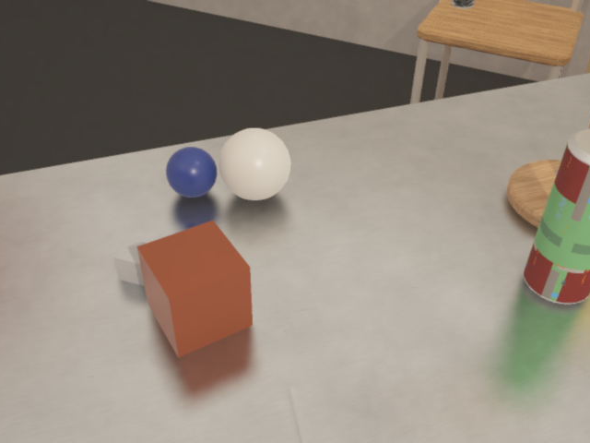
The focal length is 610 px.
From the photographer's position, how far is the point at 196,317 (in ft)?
1.401

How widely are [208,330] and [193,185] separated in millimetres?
165

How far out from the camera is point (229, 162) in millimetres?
548

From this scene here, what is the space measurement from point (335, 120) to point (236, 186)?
20.1 centimetres

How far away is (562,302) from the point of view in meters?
0.479

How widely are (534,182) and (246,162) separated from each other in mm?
280

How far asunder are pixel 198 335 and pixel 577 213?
0.925ft

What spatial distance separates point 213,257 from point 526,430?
0.784ft

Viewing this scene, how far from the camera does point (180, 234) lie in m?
0.453

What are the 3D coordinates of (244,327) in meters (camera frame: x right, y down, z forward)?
(-0.038, 0.079, 0.461)

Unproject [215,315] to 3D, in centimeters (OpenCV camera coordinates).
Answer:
(-5.6, 6.6, 43.6)

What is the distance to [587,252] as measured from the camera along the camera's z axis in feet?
1.462

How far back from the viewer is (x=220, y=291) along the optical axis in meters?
0.425

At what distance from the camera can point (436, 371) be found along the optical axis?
0.433 metres

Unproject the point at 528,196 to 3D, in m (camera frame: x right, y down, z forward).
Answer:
(0.220, -0.024, 0.574)

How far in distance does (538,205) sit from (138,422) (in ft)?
1.288

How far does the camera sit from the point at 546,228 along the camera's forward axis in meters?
0.460

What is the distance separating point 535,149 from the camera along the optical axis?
66.4cm
